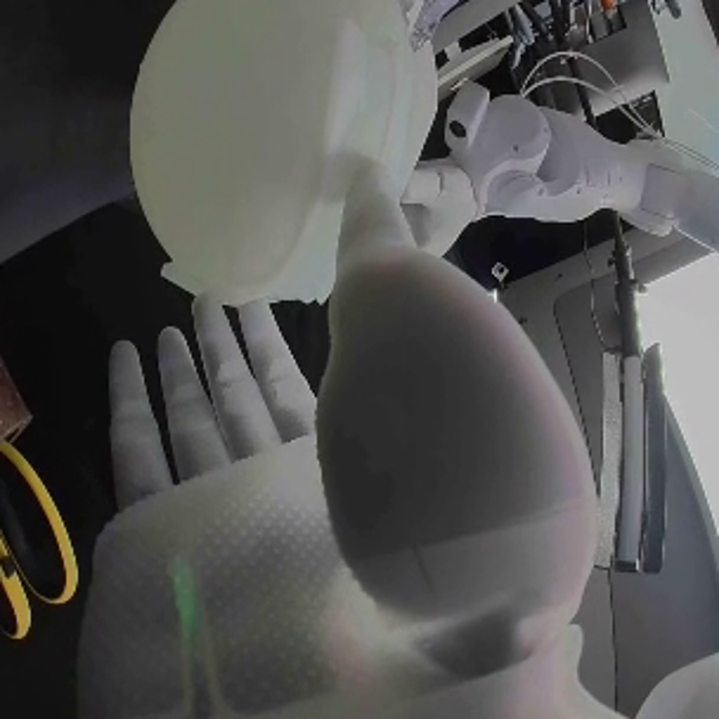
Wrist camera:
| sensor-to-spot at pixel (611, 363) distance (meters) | 0.576 |
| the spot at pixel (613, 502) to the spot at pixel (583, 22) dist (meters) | 1.502 |
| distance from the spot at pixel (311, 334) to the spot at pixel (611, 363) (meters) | 0.772 |
